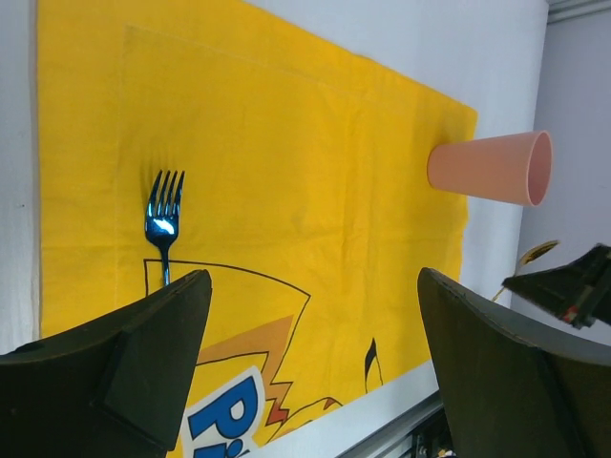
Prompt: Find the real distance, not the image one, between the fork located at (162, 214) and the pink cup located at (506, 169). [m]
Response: About 0.361 meters, straight-line.

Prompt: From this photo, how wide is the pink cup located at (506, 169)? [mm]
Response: Maybe 71 millimeters.

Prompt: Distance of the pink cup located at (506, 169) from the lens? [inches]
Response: Roughly 16.3 inches.

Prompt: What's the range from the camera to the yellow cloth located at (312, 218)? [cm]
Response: Looks like 36.2 centimeters.

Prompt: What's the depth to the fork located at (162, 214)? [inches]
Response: 10.3 inches or so.

